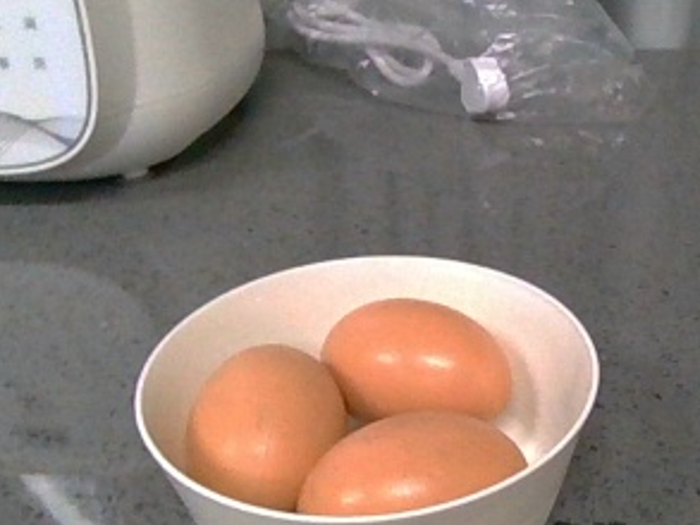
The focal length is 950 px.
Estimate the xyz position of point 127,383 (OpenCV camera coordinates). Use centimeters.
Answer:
(-7.4, 4.2, 33.5)

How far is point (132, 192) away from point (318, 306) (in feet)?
0.72

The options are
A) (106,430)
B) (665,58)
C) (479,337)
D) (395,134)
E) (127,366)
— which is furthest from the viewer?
(665,58)

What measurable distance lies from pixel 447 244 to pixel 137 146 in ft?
0.51

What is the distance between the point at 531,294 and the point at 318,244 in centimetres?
16.4

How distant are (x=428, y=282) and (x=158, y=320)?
0.13 metres

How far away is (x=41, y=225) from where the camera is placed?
0.46 m

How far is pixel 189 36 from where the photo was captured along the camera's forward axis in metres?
0.46

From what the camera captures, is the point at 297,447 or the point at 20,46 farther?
the point at 20,46

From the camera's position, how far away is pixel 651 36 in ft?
2.19

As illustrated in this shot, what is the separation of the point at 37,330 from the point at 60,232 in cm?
8.5

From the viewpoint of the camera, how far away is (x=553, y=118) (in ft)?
1.75

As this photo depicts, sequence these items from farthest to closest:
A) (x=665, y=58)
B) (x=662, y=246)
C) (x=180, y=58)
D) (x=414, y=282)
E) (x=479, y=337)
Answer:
(x=665, y=58) > (x=180, y=58) > (x=662, y=246) > (x=414, y=282) > (x=479, y=337)

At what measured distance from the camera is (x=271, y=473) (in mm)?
233

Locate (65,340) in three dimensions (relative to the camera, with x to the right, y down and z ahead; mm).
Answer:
(-102, 29, 364)

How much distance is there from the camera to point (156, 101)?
45.7 centimetres

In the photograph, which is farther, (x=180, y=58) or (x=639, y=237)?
(x=180, y=58)

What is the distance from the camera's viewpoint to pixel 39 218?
1.526 feet

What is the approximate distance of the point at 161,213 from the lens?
0.46 metres

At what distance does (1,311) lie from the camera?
15.30 inches

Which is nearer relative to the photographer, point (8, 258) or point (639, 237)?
point (639, 237)

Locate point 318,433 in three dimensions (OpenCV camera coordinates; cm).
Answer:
(-0.7, 4.3, 24.0)

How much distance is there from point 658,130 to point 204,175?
24.6 centimetres
